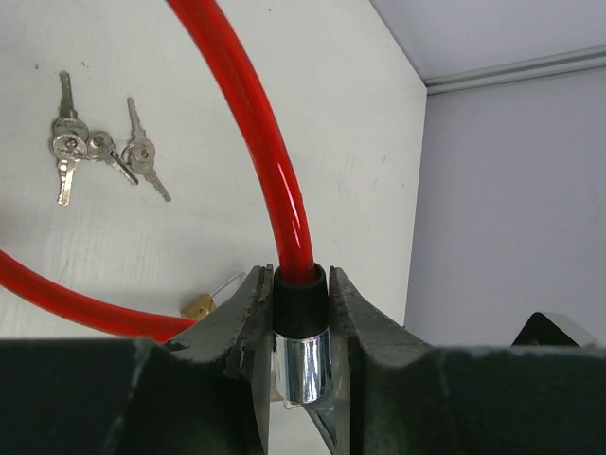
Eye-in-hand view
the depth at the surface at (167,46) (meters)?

0.278 meters, roughly.

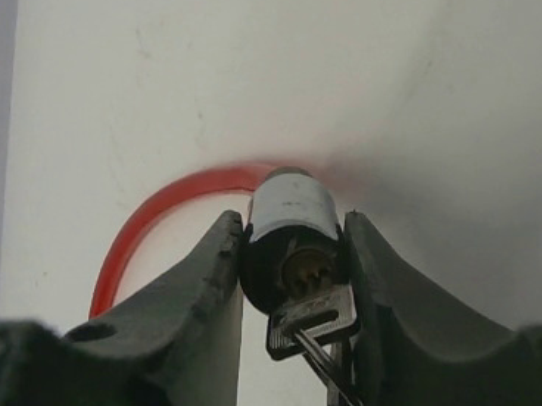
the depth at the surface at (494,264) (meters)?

0.146 meters, roughly.

